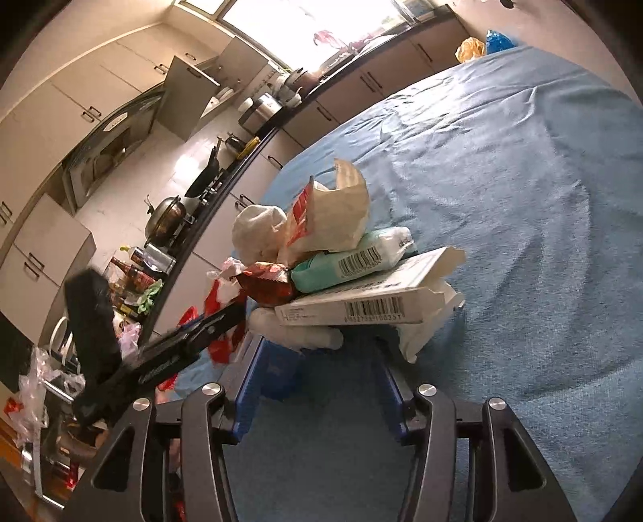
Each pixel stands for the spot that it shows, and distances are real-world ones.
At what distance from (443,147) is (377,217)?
0.104 metres

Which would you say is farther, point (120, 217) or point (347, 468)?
point (120, 217)

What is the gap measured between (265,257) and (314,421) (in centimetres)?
15.0

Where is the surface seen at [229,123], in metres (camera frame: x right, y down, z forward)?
(-0.813, -1.432, 1.854)

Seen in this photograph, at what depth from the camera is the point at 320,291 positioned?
0.506 feet

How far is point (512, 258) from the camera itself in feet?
0.342

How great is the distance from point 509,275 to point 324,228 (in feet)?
0.369

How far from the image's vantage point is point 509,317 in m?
0.093

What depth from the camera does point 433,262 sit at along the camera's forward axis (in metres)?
0.102

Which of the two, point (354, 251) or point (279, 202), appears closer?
point (354, 251)

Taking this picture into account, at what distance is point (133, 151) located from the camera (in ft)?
4.006

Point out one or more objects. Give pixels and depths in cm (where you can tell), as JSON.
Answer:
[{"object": "teal-white pack", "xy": [354, 261], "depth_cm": 13.5}, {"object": "blue packet", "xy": [278, 368]}]

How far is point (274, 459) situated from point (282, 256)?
16.2 centimetres

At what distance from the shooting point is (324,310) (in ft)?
0.428

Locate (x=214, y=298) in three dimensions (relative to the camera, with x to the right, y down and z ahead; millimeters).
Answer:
(-90, 18, 203)

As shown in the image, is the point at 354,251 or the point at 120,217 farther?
the point at 120,217

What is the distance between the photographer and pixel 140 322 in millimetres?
916

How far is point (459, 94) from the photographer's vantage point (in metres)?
0.222
